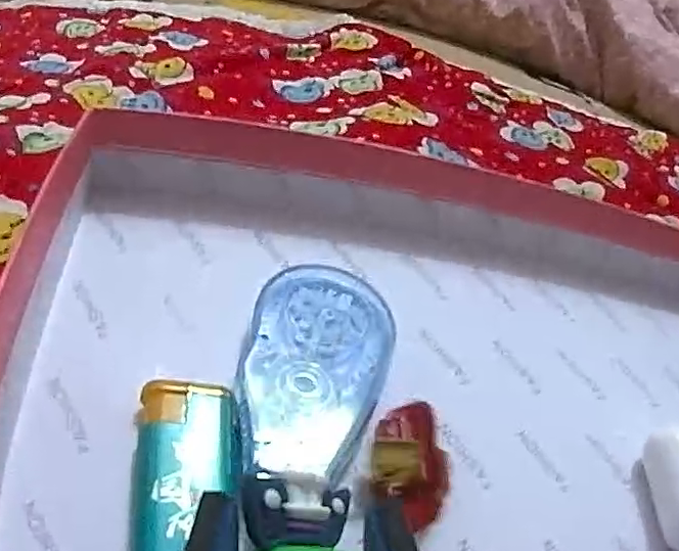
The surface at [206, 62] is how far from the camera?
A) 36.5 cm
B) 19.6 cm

A

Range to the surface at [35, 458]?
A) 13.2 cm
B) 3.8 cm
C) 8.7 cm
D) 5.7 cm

A

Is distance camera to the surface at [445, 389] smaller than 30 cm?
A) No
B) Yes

B

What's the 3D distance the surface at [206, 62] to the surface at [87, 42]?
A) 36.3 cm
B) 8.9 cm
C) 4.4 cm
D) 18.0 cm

B

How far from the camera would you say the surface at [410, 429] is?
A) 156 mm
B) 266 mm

A

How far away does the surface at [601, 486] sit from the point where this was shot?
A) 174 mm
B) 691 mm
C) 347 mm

A

